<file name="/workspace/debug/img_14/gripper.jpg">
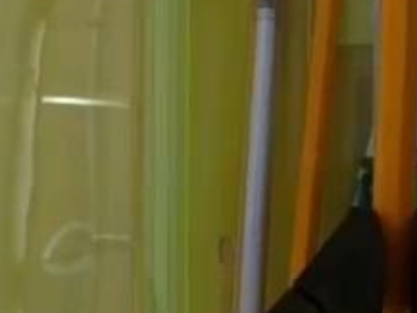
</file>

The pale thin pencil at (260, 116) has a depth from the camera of 18.0 centimetres.
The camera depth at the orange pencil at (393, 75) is 9.3 centimetres.
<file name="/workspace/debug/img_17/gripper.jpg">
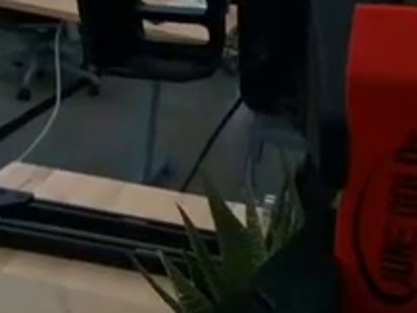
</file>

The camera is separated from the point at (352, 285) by 8.2 centimetres.
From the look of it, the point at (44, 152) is 278.8 centimetres from the camera.
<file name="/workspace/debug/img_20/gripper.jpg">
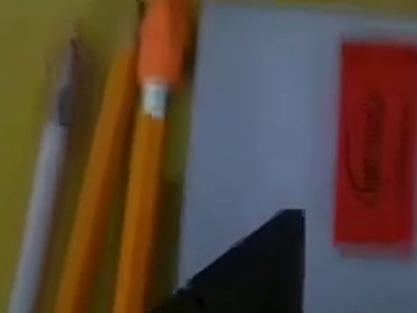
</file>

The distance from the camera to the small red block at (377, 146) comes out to 13.8 centimetres.
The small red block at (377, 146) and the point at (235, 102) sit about 3.6 centimetres from each other.
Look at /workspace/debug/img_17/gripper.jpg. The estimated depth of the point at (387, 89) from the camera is 7.2 centimetres.
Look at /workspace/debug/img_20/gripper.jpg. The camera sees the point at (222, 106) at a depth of 15.3 centimetres.
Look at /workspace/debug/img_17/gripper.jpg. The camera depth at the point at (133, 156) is 276.4 centimetres.
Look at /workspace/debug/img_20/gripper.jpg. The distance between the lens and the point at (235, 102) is 15.2 centimetres.
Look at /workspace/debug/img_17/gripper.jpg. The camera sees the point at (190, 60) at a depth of 17.6 centimetres.
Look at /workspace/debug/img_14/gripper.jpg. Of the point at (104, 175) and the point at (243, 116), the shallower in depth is the point at (243, 116).
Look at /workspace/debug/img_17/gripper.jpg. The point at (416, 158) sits 7.4 centimetres from the camera.
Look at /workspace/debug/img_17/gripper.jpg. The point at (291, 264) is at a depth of 8.2 centimetres.
